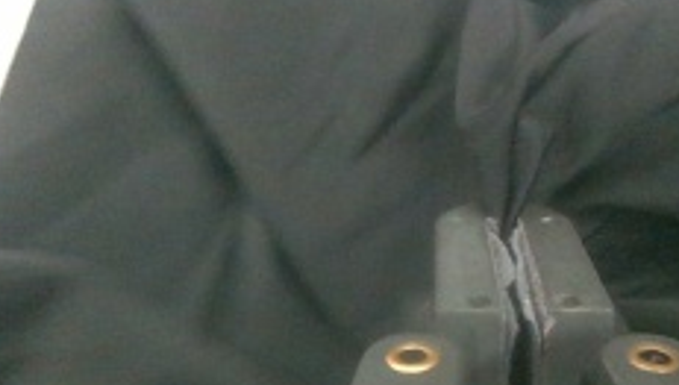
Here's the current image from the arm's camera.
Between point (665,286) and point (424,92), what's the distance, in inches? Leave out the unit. 3.1
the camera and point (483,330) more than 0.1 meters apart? No.
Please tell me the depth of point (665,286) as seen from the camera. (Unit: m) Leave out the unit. 0.153
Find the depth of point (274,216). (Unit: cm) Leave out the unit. 13.7
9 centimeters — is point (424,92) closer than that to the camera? No.
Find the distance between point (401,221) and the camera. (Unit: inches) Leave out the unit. 5.3
